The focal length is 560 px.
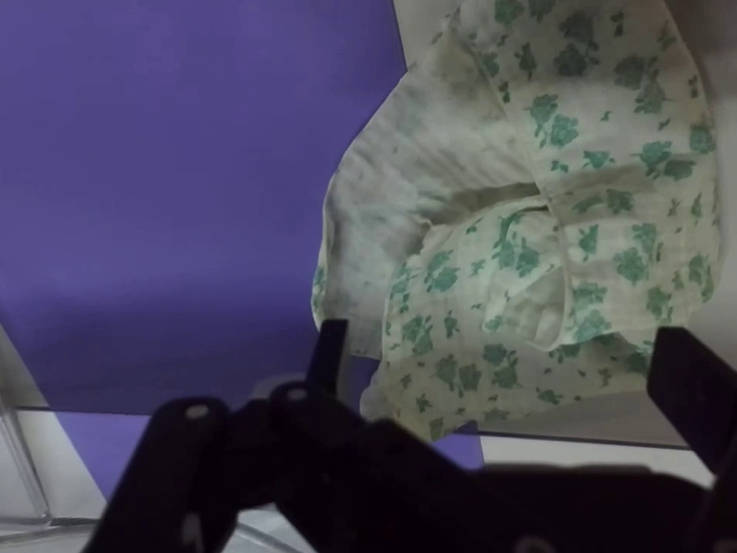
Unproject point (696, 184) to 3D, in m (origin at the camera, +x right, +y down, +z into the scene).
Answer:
(0.147, -0.041, 0.245)

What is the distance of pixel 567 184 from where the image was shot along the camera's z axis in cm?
25.8

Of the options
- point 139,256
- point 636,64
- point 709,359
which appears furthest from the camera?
point 139,256

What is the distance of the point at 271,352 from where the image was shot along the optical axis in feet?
1.090

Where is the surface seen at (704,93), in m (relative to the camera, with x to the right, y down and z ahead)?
(0.150, -0.082, 0.244)

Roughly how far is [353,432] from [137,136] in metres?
0.239

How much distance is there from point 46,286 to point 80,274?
2.3cm

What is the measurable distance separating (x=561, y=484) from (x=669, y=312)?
0.595 feet

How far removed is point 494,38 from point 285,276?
0.521ft

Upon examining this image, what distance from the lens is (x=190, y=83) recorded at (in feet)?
0.893

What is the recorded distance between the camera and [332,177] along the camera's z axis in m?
0.285

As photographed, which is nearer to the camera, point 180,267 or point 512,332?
point 512,332

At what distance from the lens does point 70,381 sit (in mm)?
354

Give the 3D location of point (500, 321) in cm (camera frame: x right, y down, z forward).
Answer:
(6.5, 2.2, 27.5)

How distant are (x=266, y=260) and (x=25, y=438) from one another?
0.216 metres

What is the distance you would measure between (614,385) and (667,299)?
0.243 feet

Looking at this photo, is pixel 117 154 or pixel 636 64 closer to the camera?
pixel 636 64

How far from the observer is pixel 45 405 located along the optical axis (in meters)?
0.364

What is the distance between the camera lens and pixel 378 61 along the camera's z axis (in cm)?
26.1

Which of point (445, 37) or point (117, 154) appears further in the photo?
point (117, 154)

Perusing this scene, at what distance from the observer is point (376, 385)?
1.027 ft

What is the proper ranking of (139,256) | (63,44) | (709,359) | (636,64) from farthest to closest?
(139,256) → (63,44) → (636,64) → (709,359)

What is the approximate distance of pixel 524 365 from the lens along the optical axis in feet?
0.981
